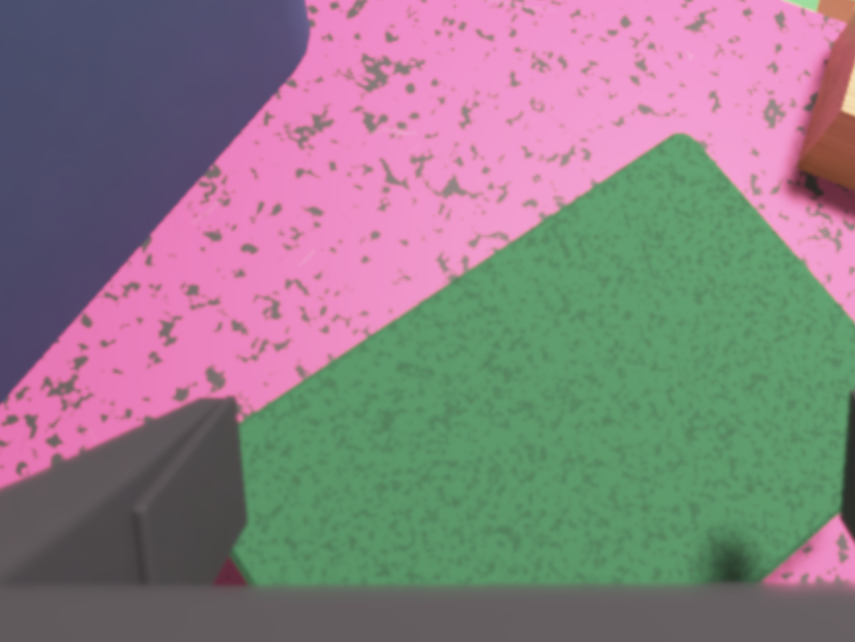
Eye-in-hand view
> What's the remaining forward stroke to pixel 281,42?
89 millimeters
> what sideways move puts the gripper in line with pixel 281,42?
left 52 millimeters
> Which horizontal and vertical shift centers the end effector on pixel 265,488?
left 40 millimeters; down 12 millimeters
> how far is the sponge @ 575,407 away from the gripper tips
28 millimeters
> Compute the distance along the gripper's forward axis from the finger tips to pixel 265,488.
15 millimeters
